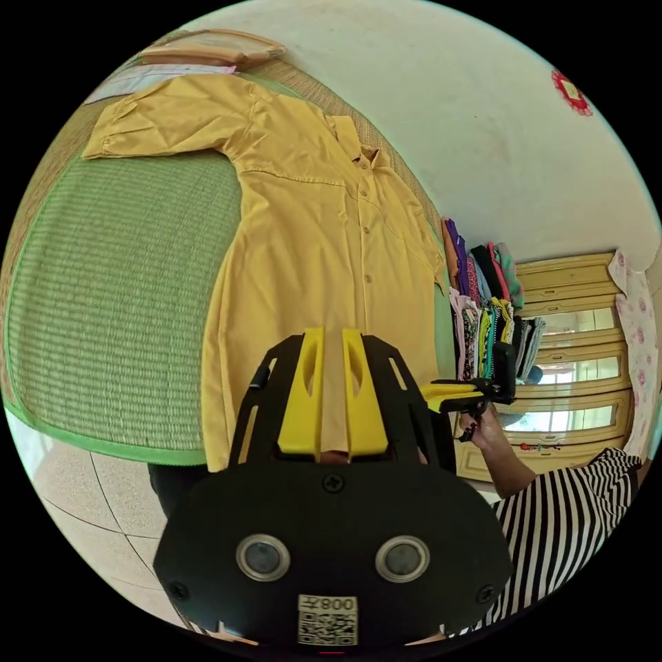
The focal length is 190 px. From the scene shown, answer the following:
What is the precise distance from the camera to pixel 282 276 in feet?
0.732

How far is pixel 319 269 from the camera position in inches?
10.97

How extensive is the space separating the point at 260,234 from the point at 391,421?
22.0 centimetres

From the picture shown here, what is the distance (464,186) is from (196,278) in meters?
1.268

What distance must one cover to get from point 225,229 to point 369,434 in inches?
9.22

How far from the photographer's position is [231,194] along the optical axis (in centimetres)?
17.7

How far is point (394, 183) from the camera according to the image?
48.7cm

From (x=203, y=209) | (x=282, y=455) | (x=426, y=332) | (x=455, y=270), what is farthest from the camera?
(x=455, y=270)

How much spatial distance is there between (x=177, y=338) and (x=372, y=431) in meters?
0.181

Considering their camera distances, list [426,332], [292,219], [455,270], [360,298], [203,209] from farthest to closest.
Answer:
[455,270] → [426,332] → [360,298] → [292,219] → [203,209]

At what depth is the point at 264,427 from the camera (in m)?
0.067

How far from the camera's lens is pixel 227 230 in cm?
17.8

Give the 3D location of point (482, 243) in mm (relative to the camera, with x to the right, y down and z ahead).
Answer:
(1144, -724, 1129)

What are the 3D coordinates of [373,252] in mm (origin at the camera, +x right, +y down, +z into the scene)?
(84, -180, 384)

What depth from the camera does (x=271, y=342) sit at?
20.6cm

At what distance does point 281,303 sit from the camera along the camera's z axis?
0.725ft

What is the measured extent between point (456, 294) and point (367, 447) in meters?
1.079

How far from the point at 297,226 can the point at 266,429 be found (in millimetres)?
266

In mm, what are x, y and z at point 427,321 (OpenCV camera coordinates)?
(284, -52, 549)

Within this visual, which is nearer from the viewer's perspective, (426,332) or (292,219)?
(292,219)

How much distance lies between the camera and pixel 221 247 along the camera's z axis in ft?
0.576

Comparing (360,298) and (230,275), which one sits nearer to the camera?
(230,275)
